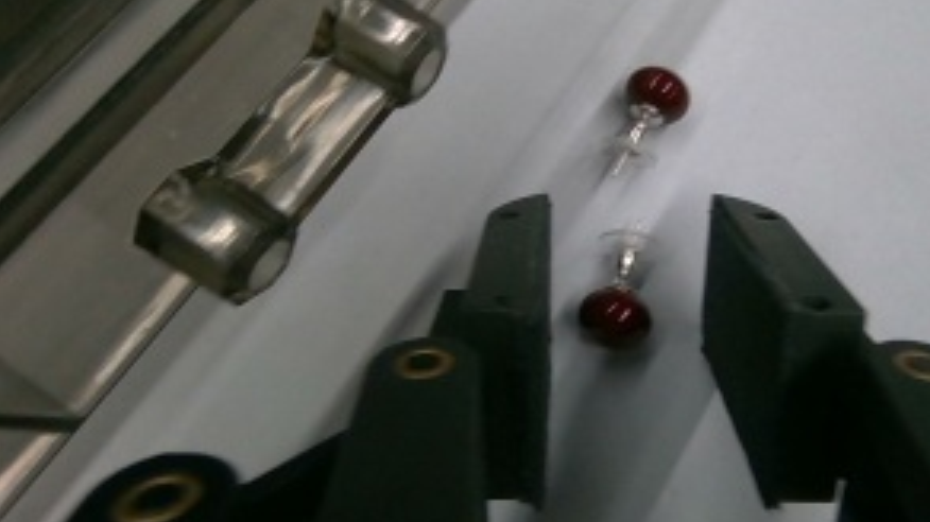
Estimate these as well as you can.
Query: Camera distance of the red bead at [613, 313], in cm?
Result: ~10.4cm.
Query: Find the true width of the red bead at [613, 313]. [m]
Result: ~0.010m.
